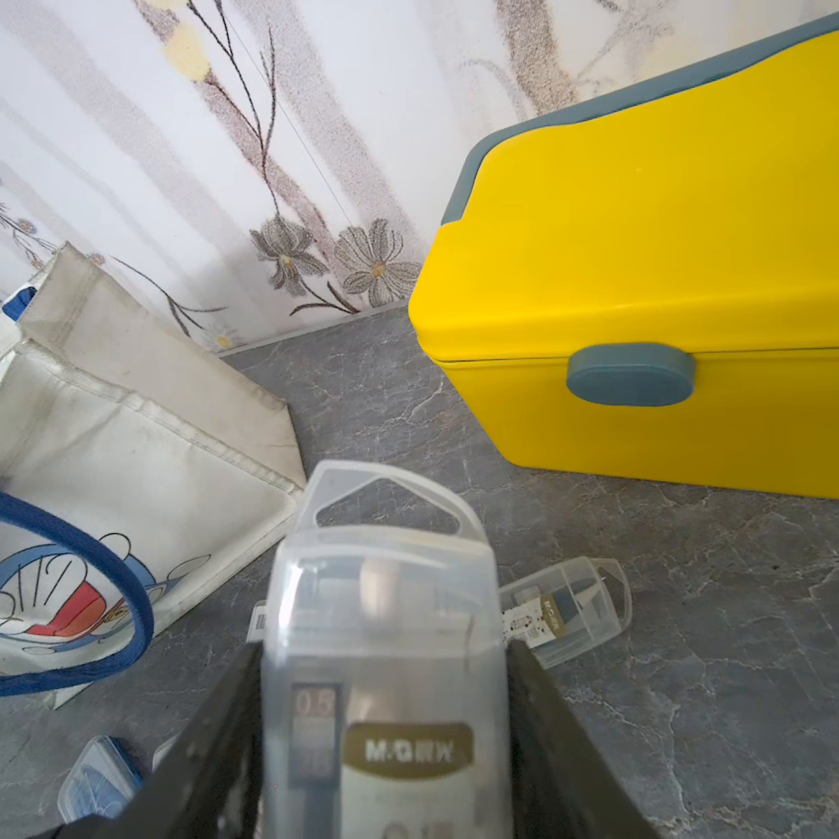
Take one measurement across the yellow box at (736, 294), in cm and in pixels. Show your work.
Real size ~ 20.6 cm
Endpoints: (659, 77), (807, 495)
Size in pixels = sqrt((807 - 659)**2 + (495 - 77)**2) = 443 px
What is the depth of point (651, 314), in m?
0.176
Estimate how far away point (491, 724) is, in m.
0.075
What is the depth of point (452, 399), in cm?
40.3
